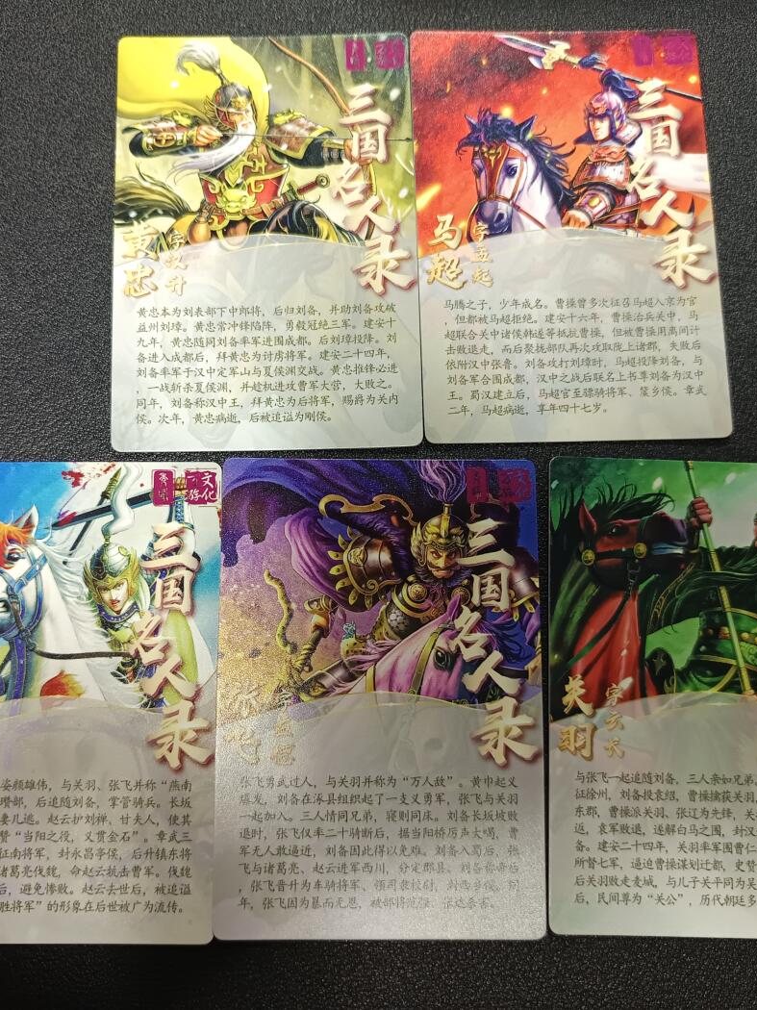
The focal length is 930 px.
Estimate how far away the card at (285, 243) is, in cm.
19.2
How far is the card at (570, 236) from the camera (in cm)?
19.3
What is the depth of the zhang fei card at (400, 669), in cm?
17.9
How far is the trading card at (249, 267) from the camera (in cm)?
19.2
